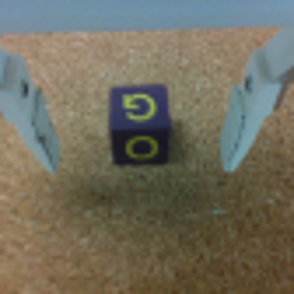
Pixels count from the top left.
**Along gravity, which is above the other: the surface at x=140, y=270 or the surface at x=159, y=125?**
It's the surface at x=159, y=125.

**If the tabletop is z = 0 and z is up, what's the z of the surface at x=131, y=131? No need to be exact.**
Its height is 3 cm.

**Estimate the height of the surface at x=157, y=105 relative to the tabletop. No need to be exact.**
Its height is 4 cm.

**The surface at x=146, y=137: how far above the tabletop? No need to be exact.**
It's 3 cm up.

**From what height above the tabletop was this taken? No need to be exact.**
The camera is at 19 cm.

